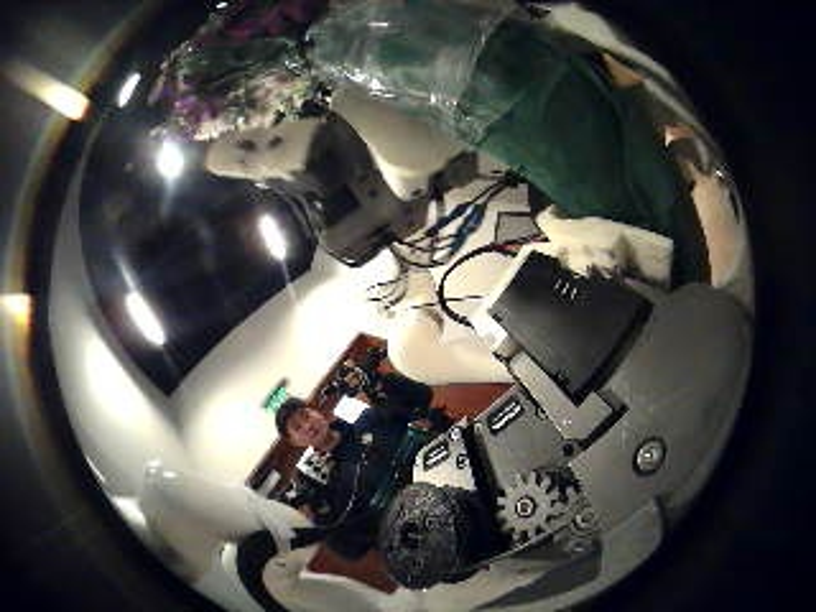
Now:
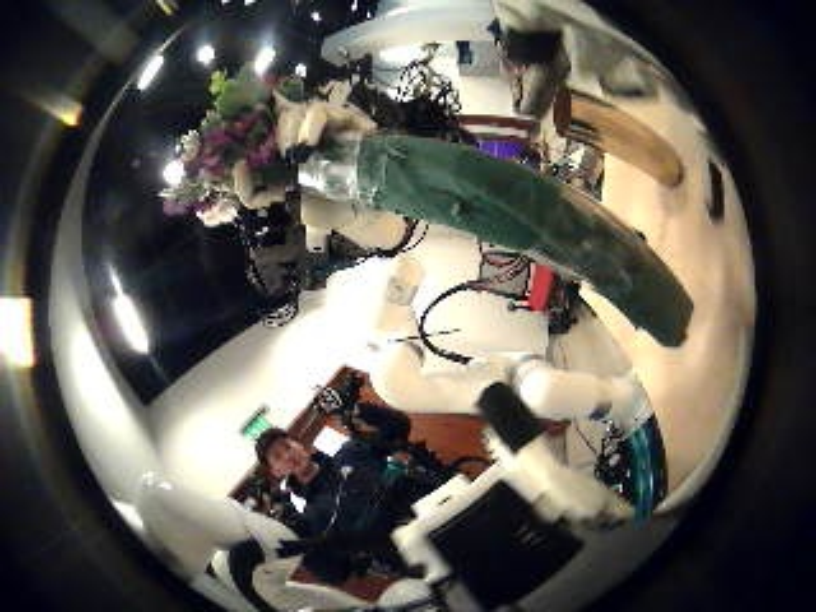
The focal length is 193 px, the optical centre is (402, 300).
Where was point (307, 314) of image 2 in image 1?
[322, 284]
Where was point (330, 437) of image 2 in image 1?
[350, 404]
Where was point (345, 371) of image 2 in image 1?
[362, 339]
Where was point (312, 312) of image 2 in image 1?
[327, 281]
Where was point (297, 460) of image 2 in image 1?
[317, 429]
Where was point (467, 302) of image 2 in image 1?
[485, 266]
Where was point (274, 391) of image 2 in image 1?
[294, 363]
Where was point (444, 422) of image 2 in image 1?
[464, 390]
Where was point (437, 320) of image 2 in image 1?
[456, 284]
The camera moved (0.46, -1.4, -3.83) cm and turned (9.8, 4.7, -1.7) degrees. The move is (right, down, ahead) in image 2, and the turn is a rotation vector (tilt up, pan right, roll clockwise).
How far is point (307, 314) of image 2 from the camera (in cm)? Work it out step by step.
Match in image 1: (322, 284)
Lens distortion: small
Without the rotation = (322, 284) rotated by (-9.8, -4.7, 1.7) degrees = (303, 314)
Shift in x = 303 - 307 = -4 px, too small to triangulate
Depth ~ 240.8 cm
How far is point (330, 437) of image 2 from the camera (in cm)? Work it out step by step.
Match in image 1: (350, 404)
Lens distortion: too large to triangulate
Depth ~ 133.6 cm
